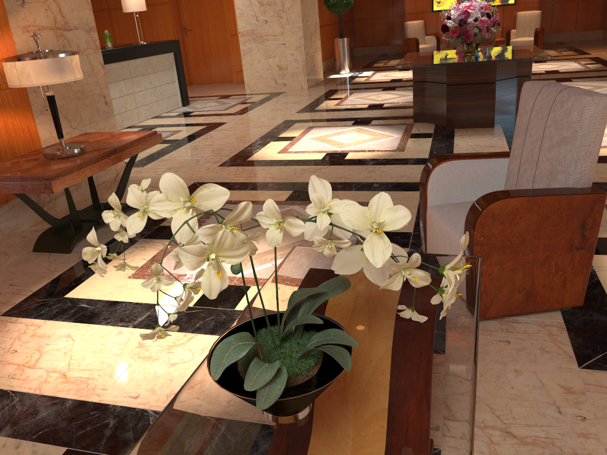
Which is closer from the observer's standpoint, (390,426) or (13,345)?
(390,426)

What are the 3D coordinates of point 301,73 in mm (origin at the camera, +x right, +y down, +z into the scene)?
(-40, -2585, 10177)

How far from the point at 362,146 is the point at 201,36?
799cm

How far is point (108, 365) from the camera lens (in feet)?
7.55

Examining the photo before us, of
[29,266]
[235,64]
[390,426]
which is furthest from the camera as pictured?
[235,64]

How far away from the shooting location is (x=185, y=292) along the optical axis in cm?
92

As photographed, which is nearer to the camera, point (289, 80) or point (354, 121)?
point (354, 121)

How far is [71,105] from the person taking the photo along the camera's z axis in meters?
4.53

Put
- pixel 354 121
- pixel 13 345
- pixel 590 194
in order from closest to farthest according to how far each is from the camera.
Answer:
pixel 590 194
pixel 13 345
pixel 354 121

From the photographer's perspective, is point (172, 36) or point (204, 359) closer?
point (204, 359)

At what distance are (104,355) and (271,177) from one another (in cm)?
266

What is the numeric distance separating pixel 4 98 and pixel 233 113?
15.3 ft

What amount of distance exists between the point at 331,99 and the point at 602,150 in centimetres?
483

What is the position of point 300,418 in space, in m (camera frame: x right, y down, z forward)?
(-0.01, 0.49, 1.21)

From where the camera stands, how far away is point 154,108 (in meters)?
8.62

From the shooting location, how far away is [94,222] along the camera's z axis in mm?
3777

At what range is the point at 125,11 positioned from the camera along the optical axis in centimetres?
847

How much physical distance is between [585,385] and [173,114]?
7817 mm

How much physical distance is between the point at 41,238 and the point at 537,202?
3.17 metres

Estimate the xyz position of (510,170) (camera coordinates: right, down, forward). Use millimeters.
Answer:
(1049, -184, 2668)

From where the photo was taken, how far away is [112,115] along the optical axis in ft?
16.6

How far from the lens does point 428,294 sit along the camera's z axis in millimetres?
1684

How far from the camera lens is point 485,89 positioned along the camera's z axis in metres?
5.73
